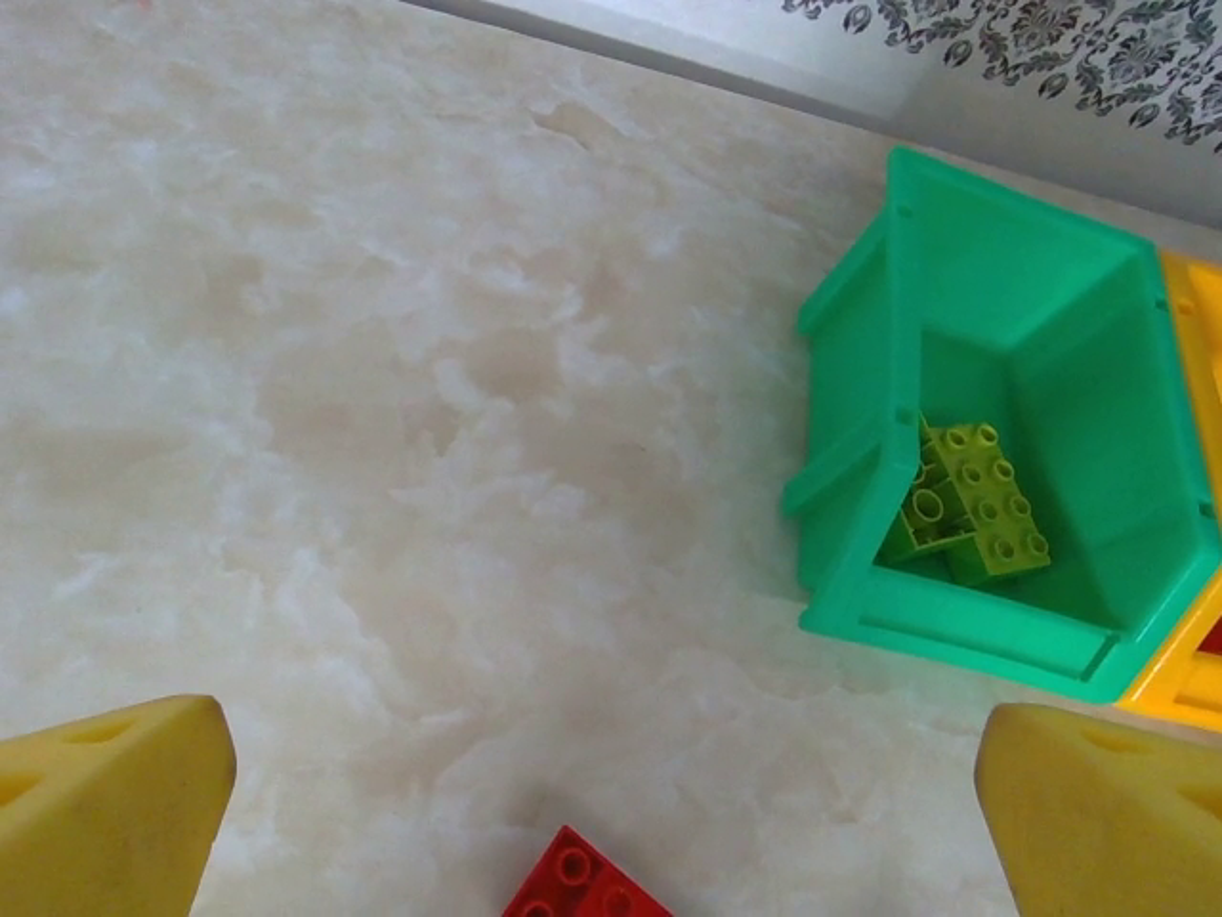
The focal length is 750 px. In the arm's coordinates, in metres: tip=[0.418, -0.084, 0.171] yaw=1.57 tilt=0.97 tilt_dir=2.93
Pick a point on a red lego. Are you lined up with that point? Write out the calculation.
Red lego: pixel (585, 883)
Going straight down, the gripper lands at: (456, 809)
Gap right in the image ≈ 0.035 m
Gap up in the image ≈ -0.019 m
Image right, in the arm's axes = (cos(yaw), sin(yaw)) = (cos(1.57), sin(1.57)) = (0.001, 1.000)
Image up, in the arm's axes = (-sin(yaw), cos(yaw)) = (-1.000, 0.001)
Move = gap right × image right + gap up × image up = 0.035 × (0.001, 1.000) + (-0.019) × (-1.000, 0.001) = (0.019, 0.035) m
Target = tip + move = (0.418, -0.084) + (0.019, 0.035) = (0.437, -0.049) m
Distance to move = √(0.019² + 0.035²) = 0.040 m
Lined up (within 0.02 m)? 0.040 ≥ 0.02, so no
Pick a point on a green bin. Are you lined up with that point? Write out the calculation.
Green bin: pixel (860, 421)
Going straight down, the gripper lands at: (456, 809)
Gap right in the image ≈ 0.122 m
Gap up in the image ≈ 0.123 m
Image right, in the arm's axes = (cos(yaw), sin(yaw)) = (cos(1.57), sin(1.57)) = (0.001, 1.000)
Image up, in the arm's axes = (-sin(yaw), cos(yaw)) = (-1.000, 0.001)
Move = gap right × image right + gap up × image up = 0.122 × (0.001, 1.000) + 0.123 × (-1.000, 0.001) = (-0.123, 0.122) m
Target = tip + move = (0.418, -0.084) + (-0.123, 0.122) = (0.295, 0.038) m
Distance to move = √((-0.123)² + 0.122²) = 0.173 m
Lined up (within 0.02 m)? 0.173 ≥ 0.02, so no
